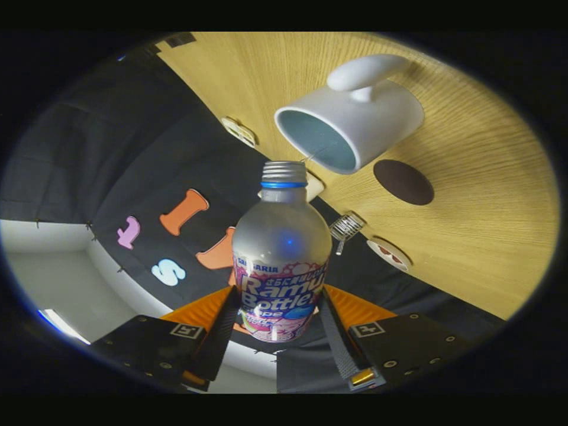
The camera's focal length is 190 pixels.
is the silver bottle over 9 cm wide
Nope
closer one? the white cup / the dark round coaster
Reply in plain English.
The closer one is the white cup.
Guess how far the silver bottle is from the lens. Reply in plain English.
It's about 10.0 cm away.
